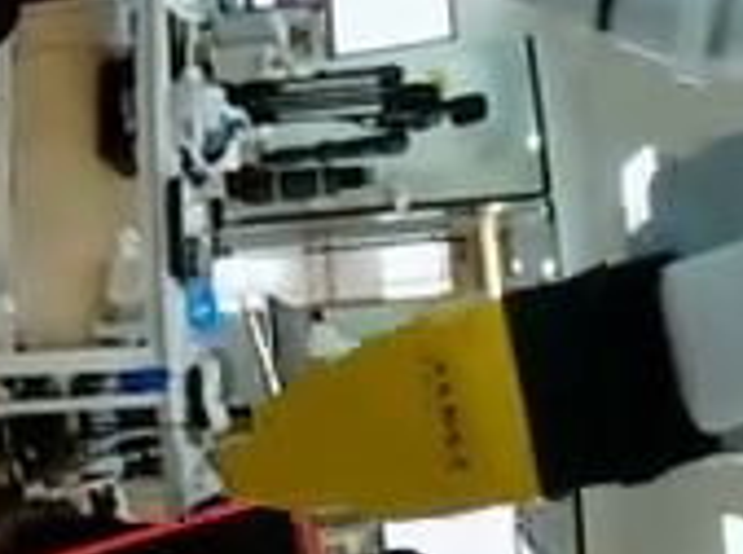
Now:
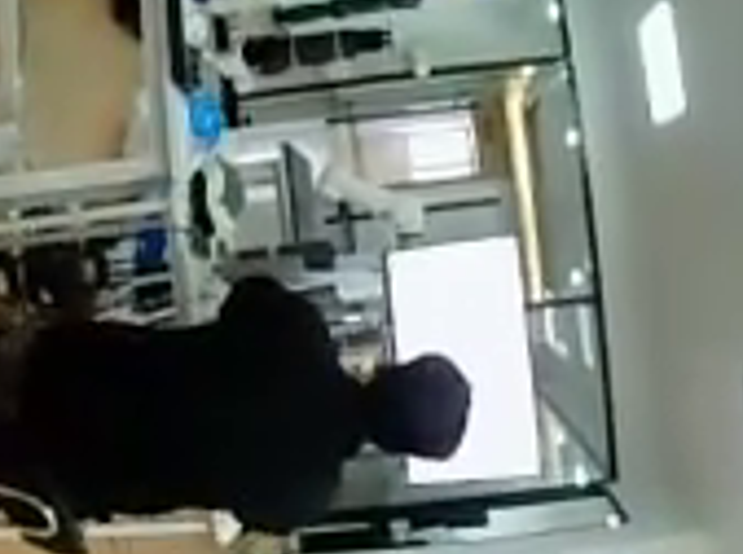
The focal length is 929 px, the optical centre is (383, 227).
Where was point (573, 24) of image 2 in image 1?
[554, 161]
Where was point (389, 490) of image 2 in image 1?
out of view
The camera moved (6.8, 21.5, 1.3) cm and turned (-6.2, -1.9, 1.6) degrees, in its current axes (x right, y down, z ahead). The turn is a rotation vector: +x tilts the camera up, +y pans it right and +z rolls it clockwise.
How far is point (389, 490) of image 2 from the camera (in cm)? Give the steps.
Match in image 1: out of view, so can't triangulate
Estimated depth ~ 611.1 cm
